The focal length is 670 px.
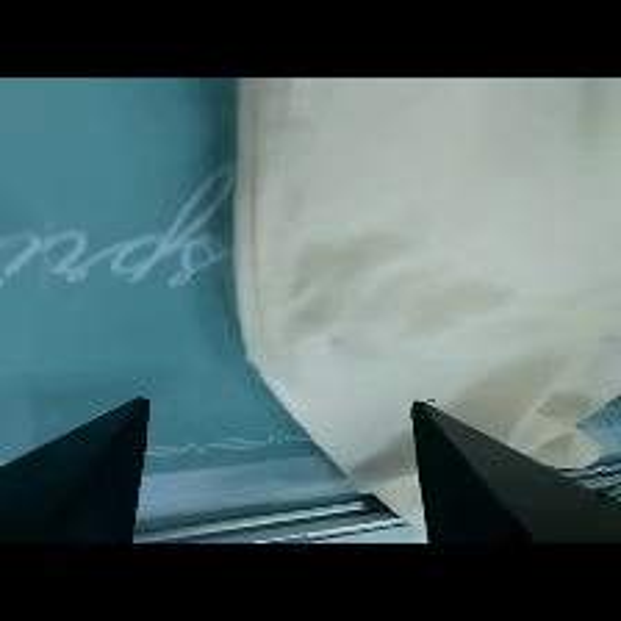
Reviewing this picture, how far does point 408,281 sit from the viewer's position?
23.7 centimetres

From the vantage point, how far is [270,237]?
0.659ft

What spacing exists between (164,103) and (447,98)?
0.246 feet

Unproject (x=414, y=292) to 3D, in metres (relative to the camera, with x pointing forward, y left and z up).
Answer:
(0.243, -0.046, 0.011)

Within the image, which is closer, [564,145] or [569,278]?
[564,145]

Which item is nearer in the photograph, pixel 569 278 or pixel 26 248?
pixel 26 248

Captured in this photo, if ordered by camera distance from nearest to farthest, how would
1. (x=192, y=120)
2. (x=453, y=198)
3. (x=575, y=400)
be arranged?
(x=192, y=120) < (x=453, y=198) < (x=575, y=400)

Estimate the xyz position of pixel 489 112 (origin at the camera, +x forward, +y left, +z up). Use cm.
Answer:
(18.6, -5.6, 5.9)

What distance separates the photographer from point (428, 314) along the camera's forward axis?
257mm

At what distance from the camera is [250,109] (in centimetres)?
16.3

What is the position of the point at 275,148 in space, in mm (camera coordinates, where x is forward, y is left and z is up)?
(175, 4, 46)

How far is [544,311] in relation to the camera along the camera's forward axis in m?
0.283

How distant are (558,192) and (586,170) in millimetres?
11

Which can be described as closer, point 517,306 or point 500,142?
point 500,142

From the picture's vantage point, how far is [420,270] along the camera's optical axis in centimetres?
23.3

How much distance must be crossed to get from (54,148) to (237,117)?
0.045 metres

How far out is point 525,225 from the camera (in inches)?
9.09

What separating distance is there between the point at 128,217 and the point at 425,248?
99mm

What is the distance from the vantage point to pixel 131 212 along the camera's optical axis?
0.593 ft

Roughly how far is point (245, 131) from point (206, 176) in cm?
1.8

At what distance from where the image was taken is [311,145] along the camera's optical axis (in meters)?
0.177

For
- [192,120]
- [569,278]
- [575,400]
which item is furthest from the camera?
[575,400]

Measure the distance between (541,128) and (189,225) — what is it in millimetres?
108
